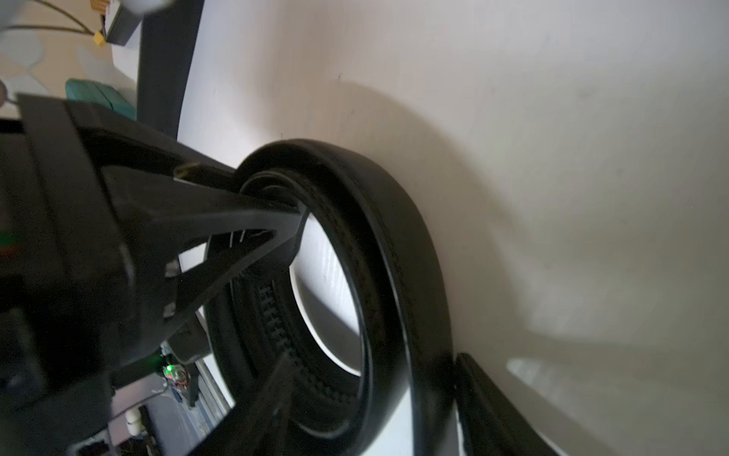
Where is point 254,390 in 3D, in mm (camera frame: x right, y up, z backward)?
(-32, -43, -72)

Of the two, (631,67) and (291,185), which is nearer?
(631,67)

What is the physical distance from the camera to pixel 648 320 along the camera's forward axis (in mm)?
67

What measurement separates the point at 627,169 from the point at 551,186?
0.02m

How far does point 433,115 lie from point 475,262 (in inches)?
2.04

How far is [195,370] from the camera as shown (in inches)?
13.29

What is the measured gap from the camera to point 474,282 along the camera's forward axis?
9.4 centimetres

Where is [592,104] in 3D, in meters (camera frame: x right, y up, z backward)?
(0.058, 0.029, -0.066)

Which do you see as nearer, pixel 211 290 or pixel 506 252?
pixel 506 252

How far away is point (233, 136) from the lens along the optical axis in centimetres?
18.1

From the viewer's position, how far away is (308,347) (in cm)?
15.4

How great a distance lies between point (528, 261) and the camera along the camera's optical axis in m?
0.08

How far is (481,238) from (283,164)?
83mm

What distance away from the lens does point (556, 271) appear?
0.08 meters

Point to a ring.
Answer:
(394, 205)

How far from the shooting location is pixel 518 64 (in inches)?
2.91

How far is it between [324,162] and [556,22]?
0.248ft

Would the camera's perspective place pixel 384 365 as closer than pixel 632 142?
No
